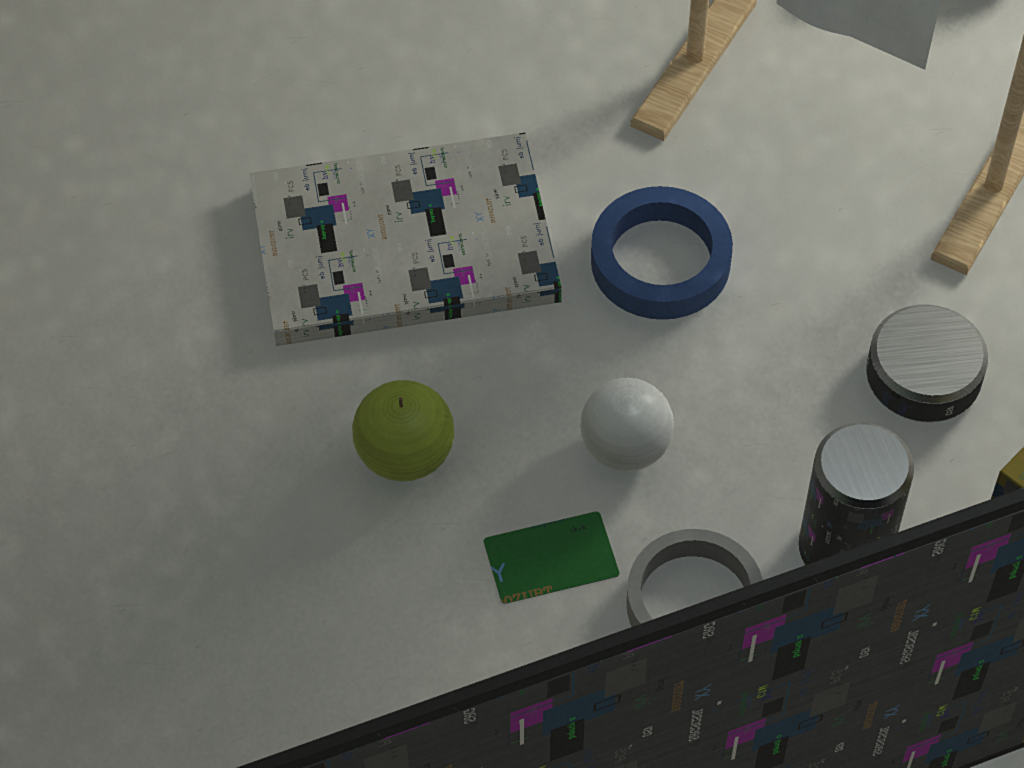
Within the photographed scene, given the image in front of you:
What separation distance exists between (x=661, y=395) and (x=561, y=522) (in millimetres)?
115

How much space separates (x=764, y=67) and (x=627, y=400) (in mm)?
379

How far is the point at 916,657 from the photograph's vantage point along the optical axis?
1.356 meters

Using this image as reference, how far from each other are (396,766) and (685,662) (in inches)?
6.13

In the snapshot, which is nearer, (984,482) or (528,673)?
(528,673)

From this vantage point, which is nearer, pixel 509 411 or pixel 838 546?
pixel 838 546

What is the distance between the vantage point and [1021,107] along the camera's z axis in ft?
5.853

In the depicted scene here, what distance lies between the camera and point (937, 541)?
123.4 centimetres

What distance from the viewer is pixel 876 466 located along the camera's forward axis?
161.8 centimetres

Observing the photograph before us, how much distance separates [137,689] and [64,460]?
7.61 inches

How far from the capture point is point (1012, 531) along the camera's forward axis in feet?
4.133

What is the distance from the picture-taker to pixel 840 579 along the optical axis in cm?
122.7

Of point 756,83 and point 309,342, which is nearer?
point 309,342

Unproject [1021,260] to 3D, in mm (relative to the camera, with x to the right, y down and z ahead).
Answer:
(386, -94, 1853)

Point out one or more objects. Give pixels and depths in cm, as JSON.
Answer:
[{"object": "can", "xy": [926, 363], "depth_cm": 176.3}]

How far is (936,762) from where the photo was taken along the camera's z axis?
4.979 ft

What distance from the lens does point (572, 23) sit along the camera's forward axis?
1.979m

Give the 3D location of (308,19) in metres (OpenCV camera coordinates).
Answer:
(-0.165, -0.296, 1.983)
